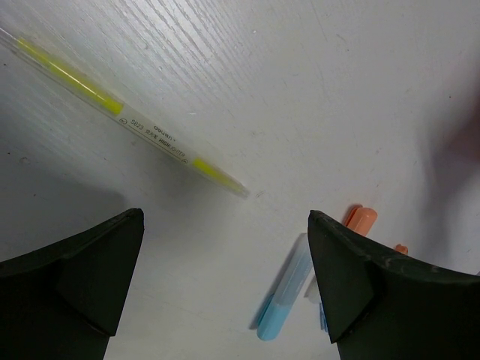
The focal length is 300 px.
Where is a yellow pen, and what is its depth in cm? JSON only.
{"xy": [54, 67], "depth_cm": 12.5}
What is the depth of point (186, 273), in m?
0.22
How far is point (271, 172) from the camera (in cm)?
21.3
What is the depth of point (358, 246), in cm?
9.5
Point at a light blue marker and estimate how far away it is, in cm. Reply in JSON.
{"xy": [274, 315], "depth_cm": 27.7}
